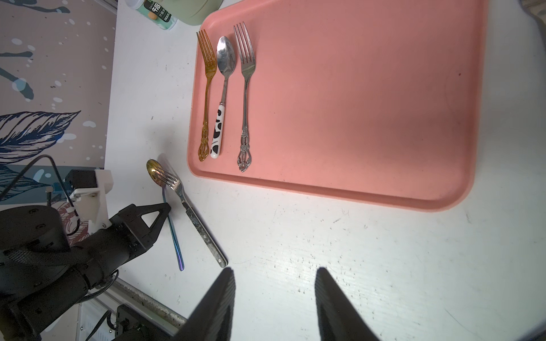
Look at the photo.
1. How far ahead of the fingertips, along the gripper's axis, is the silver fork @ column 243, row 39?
29.3 centimetres
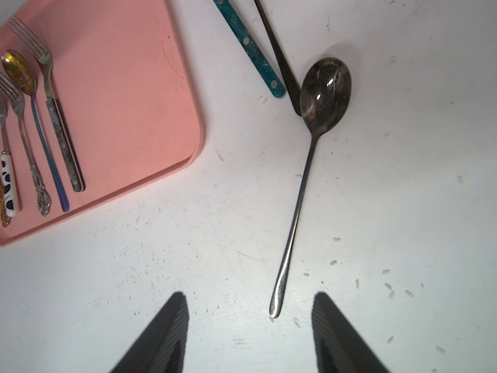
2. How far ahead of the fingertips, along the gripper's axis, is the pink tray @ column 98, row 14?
27.1 centimetres
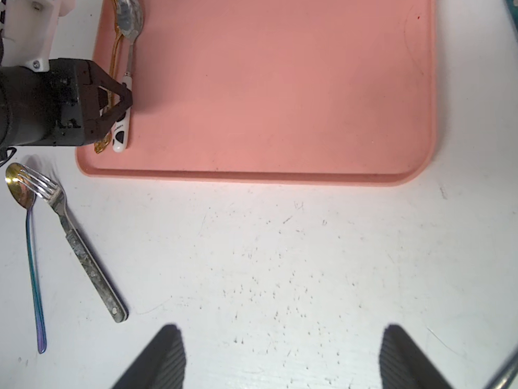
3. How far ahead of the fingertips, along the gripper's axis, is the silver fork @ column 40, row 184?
29.4 centimetres
